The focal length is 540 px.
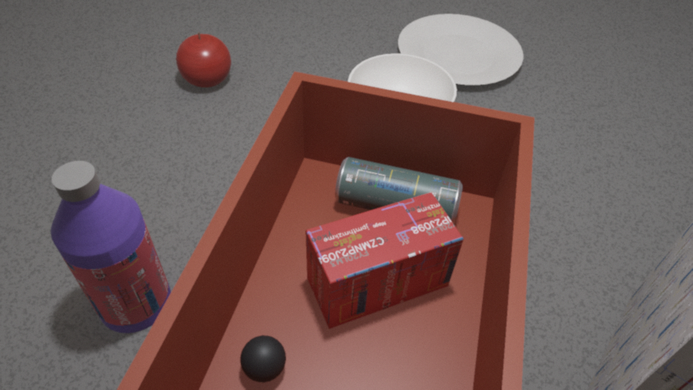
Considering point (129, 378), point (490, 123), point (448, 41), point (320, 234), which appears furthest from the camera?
point (448, 41)

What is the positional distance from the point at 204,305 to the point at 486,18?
2.318 feet

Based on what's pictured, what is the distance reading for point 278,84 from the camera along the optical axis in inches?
30.45

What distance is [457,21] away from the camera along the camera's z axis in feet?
2.89

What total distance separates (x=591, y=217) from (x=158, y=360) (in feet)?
1.62

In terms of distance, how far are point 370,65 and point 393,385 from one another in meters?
0.44

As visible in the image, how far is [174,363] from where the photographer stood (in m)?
0.41

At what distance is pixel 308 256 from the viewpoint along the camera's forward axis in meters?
0.51

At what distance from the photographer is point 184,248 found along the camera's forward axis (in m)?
0.58

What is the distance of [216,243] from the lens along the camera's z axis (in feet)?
1.44

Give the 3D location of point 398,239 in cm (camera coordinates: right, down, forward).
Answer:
(4.7, 4.0, 49.1)

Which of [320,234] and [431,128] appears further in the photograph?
[431,128]

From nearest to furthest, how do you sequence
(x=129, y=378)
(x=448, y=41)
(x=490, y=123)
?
(x=129, y=378), (x=490, y=123), (x=448, y=41)

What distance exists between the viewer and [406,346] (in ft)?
1.68

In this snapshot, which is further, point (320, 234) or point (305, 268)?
point (305, 268)

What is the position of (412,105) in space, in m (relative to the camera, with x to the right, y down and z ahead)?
(0.070, -0.094, 0.572)

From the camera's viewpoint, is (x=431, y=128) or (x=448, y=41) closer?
(x=431, y=128)

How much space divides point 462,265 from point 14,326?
17.51 inches

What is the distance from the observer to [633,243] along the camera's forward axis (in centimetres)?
60.6

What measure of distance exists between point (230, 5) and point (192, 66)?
0.25 metres

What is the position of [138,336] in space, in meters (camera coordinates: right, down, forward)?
(-0.196, 0.134, 0.510)

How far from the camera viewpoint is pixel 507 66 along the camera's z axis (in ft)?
2.63

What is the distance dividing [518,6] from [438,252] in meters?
0.63
